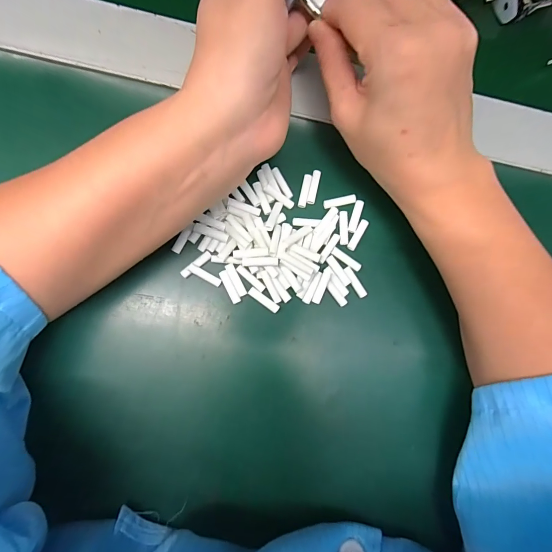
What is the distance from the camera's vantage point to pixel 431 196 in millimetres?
184

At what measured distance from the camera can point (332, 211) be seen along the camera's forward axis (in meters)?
0.226

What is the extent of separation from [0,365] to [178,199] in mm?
114

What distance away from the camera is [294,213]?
0.751 feet

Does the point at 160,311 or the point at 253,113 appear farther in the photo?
the point at 160,311

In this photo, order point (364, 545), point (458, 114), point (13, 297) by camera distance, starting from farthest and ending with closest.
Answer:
point (364, 545), point (458, 114), point (13, 297)

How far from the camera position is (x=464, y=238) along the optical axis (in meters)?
0.185

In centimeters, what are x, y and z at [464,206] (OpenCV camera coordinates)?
(10.1, -3.7, 18.0)

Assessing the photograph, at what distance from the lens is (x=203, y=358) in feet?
0.706

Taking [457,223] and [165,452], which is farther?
[165,452]

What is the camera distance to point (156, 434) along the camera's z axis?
0.209 m

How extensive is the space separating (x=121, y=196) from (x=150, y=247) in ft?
0.128

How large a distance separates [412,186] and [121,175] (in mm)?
147

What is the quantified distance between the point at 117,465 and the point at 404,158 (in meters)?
0.236

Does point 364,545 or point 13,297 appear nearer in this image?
point 13,297

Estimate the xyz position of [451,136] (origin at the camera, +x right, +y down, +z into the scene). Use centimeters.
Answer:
(9.1, -7.2, 17.4)

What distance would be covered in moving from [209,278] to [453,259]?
0.484 ft

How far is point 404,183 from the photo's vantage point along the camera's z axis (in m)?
0.184

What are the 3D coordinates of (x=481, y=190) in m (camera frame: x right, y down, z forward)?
(0.109, -0.045, 0.179)

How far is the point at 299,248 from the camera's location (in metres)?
0.221

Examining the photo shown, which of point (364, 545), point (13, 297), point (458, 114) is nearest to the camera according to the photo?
point (13, 297)

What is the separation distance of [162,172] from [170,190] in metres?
0.010

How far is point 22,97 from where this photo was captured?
8.66 inches
